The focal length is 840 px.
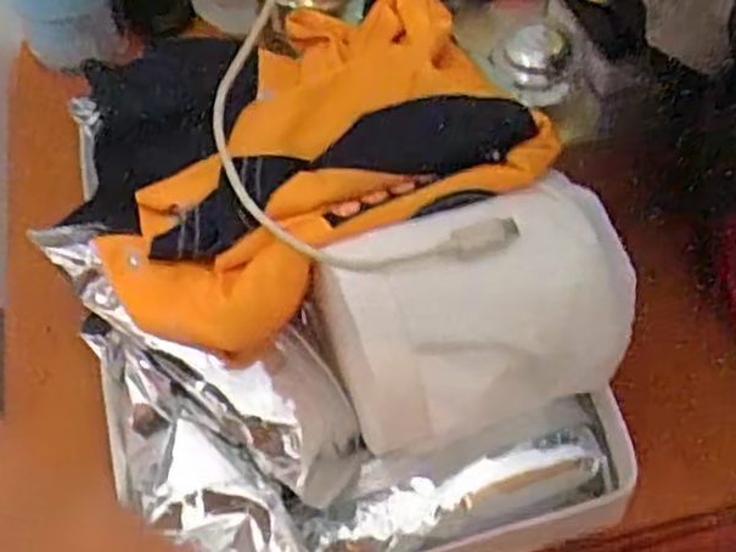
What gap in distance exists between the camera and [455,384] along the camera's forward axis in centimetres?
32.2

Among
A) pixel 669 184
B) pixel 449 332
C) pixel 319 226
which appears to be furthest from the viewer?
pixel 669 184

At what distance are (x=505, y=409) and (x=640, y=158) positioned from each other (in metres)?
0.14

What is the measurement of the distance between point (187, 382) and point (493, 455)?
13.2cm

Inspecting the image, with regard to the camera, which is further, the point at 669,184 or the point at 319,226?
the point at 669,184

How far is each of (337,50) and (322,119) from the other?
4.8 centimetres

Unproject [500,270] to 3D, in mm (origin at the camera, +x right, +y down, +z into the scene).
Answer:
(52, -2, 327)

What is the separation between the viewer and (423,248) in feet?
1.08

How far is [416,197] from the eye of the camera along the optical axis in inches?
13.75

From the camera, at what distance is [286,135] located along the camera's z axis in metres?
0.42

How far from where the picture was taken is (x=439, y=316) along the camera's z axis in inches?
12.52

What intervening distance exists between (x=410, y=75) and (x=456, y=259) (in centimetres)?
13.6

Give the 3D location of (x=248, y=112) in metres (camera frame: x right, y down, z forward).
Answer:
(-0.061, -0.083, 0.427)

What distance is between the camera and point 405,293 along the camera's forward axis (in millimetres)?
321

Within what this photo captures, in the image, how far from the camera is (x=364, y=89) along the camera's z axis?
428 millimetres

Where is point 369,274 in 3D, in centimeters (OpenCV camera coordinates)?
(0.0, -0.1, 32.6)

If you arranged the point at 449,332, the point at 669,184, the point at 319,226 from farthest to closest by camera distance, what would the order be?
1. the point at 669,184
2. the point at 319,226
3. the point at 449,332

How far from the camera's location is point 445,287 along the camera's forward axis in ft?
1.06

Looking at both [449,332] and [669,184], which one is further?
[669,184]

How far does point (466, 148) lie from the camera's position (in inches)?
14.08

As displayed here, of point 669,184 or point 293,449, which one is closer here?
point 293,449

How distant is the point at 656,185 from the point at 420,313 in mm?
148
